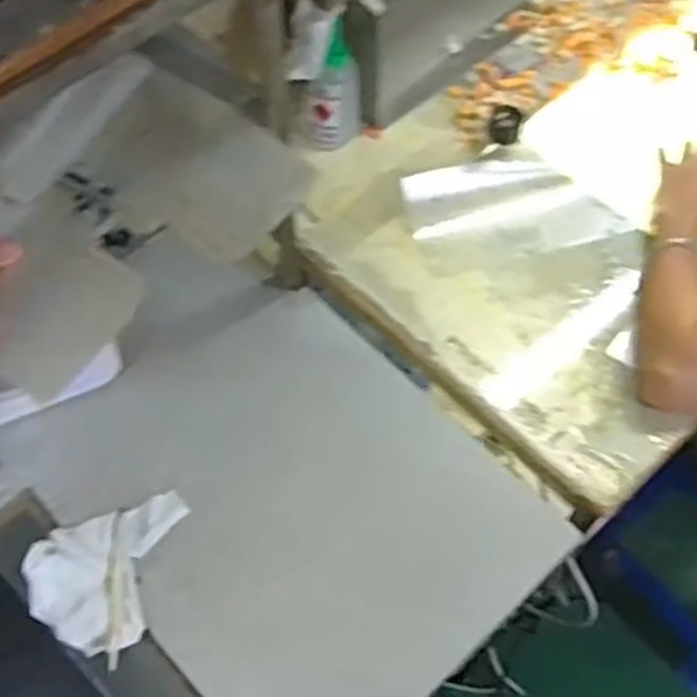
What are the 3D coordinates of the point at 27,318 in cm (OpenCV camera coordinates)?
(-22.9, -2.1, 62.2)

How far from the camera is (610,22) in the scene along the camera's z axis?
1151mm

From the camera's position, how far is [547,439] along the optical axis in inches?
33.57

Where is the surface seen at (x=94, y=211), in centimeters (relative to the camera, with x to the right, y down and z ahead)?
(-18.7, -10.1, 64.7)

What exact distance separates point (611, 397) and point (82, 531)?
523mm

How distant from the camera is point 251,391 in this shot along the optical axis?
85.2cm

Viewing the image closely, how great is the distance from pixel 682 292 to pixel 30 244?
603mm

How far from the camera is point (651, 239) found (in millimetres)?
953

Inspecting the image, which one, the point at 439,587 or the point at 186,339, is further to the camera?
the point at 186,339

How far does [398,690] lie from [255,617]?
13.9cm

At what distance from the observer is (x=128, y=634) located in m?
0.729

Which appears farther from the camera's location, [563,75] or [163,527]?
[563,75]

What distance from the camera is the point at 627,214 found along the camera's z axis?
3.274ft

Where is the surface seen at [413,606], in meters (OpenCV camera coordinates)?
(0.058, 0.232, 0.781)

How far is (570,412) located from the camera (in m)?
0.869

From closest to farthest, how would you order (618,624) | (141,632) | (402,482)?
(141,632) → (402,482) → (618,624)

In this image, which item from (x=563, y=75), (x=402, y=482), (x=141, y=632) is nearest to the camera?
(x=141, y=632)

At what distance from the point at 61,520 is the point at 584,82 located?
2.614 feet

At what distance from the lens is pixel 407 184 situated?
978 millimetres

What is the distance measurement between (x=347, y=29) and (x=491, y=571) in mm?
553

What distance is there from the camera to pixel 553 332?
35.19 inches

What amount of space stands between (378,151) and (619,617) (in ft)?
3.299

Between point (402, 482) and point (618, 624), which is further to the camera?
point (618, 624)
